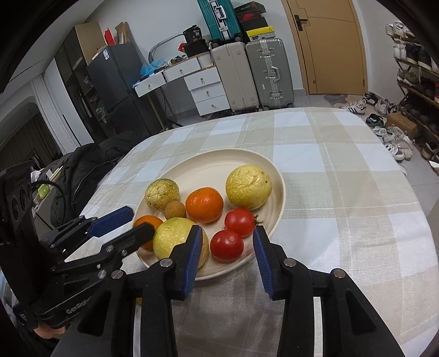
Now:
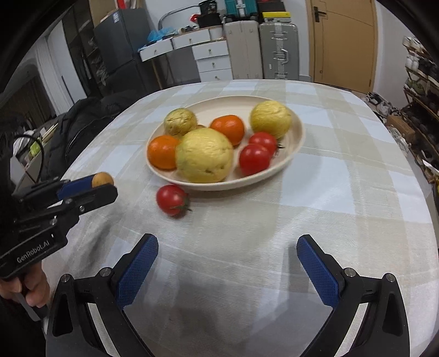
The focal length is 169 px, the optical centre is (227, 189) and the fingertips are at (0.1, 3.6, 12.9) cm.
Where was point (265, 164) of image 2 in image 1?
[238, 252]
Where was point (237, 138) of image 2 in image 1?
[214, 215]
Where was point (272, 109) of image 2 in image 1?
[246, 180]
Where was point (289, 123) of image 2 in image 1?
[268, 191]
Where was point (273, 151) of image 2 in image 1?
[249, 230]
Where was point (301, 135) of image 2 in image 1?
[283, 199]
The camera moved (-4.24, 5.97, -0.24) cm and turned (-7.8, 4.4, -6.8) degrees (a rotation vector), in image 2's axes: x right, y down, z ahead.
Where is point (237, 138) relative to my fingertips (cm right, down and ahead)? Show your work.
In image 1: (214, 215)
Lens distortion: small
With the camera's turn undone = (214, 215) rotated by (7.8, -4.4, 6.8) degrees = (199, 189)
Parallax in y = 189 - 138 = 51 px
Pixels from centre = 189 - 189 = 0 px
Depth = (focal length * move down - pixels from centre * move ahead) / parallax = (169 * 5.97 - 0 * (-0.24)) / 51 = (1008.93 - 0) / 51 = 1008.93 / 51 = 19.8 cm
Right of the camera ~ 1.3 cm
Down from the camera ~ -6.2 cm
From the fingertips = (right, down, depth) - fingertips = (1.3, -6.2, 19.8) - (0.1, 3.6, 12.9) = (1.2, -9.8, 6.9) cm
Would closing now pinch that exact spot? no
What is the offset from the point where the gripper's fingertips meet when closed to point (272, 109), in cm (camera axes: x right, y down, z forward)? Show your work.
In image 1: (246, 180)
Lens distortion: too large to triangulate
Depth by eye ~ 17.0 cm
Right of the camera ~ 5.1 cm
Down from the camera ~ -9.1 cm
From the fingertips = (right, down, depth) - fingertips = (5.1, -9.1, 17.0) - (0.1, 3.6, 12.9) = (5.0, -12.7, 4.1) cm
Would closing now pinch that exact spot? no
